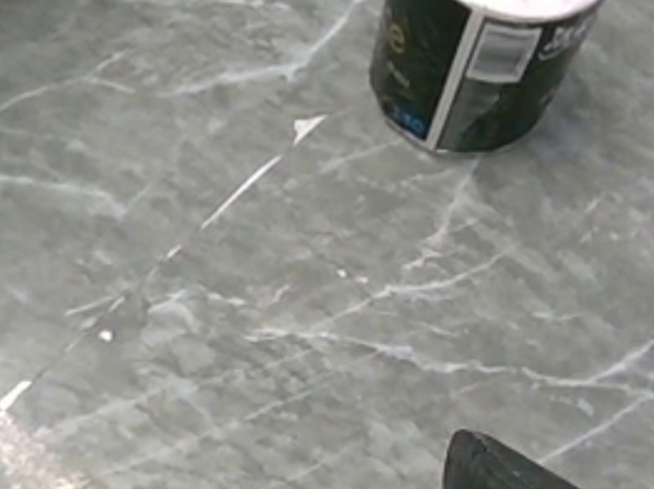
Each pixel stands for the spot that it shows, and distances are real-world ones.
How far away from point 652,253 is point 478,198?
9.3cm

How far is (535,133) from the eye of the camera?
1.836ft

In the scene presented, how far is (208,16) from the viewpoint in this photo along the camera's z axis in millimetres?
569

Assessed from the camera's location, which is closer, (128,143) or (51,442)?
(51,442)

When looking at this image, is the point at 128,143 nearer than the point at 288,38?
Yes

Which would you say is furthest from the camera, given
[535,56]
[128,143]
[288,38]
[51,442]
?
[288,38]

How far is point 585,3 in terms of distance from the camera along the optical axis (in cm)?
46.8

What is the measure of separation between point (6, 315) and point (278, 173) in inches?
6.28

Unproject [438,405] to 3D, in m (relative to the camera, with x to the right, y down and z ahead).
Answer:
(0.051, 0.076, 0.469)

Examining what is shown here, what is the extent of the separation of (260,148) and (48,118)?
11.4cm

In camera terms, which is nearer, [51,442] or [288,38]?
[51,442]

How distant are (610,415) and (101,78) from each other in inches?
12.39

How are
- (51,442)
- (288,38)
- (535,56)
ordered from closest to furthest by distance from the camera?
(51,442) → (535,56) → (288,38)

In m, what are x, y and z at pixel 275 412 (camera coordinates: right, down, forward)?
(-0.024, 0.079, 0.455)

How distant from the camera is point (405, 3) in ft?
1.616

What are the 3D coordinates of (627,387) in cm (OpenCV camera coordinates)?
(14.3, 7.0, 49.0)

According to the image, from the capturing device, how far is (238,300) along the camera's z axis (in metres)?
0.481

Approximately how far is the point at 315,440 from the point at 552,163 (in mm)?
208

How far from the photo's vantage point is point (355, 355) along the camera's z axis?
47.6 centimetres

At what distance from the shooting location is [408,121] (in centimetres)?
53.6

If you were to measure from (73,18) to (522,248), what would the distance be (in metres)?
0.277

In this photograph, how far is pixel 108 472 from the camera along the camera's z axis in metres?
0.427

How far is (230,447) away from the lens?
0.442 meters
